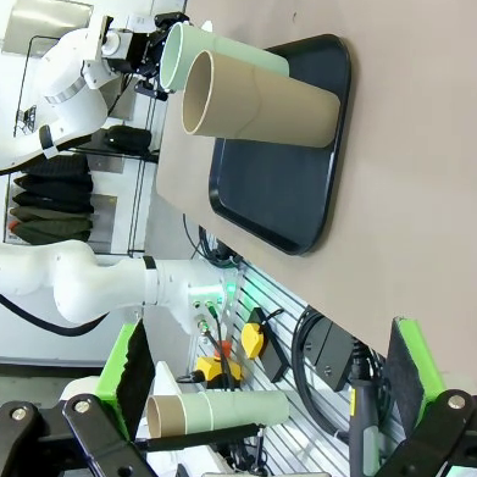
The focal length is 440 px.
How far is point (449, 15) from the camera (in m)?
0.345
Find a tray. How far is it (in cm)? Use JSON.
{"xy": [271, 188], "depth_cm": 59.7}
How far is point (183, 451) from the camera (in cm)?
101.6
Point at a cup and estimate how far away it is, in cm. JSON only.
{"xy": [236, 99], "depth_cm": 40.2}
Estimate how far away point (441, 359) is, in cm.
32.7
